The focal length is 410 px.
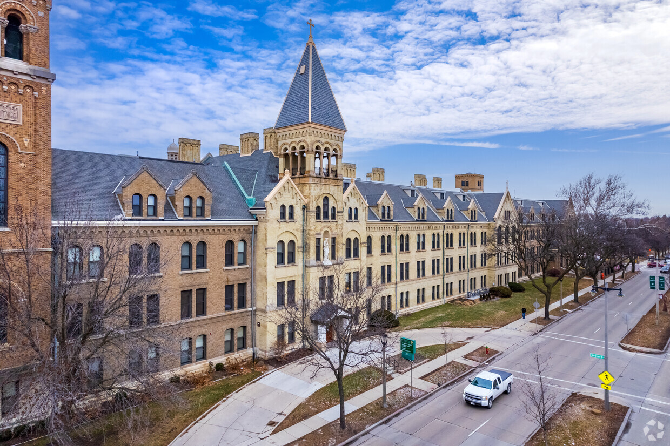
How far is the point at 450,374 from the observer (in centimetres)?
2988

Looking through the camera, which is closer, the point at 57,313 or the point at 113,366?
the point at 57,313

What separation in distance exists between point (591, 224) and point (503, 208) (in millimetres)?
13360

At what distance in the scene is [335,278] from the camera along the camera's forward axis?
3778 centimetres

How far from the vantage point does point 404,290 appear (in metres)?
48.4

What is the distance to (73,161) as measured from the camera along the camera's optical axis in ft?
88.0

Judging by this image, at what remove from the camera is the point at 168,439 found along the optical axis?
818 inches

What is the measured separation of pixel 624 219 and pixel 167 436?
7252 centimetres

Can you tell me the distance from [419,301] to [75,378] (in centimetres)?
3958

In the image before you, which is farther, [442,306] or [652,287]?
[442,306]

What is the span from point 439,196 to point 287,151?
1305 inches

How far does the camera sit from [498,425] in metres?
22.5

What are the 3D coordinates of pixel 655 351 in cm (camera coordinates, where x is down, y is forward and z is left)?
(1088, 3491, -2708)

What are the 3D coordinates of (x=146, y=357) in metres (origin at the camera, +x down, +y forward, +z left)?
(6.22, 19.14, 8.72)

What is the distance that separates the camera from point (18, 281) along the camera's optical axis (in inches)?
722

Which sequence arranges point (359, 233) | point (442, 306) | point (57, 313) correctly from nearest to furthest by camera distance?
point (57, 313), point (359, 233), point (442, 306)

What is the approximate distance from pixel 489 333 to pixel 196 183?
30.5 metres

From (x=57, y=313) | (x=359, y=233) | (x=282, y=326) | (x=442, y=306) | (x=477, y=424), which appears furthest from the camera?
(x=442, y=306)

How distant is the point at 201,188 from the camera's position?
29.9 metres

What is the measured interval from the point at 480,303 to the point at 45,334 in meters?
47.4

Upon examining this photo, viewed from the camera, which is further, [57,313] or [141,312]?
[141,312]

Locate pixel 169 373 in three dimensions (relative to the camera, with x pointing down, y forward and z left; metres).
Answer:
(10.29, 28.17, 11.29)

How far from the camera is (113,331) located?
18.2 metres
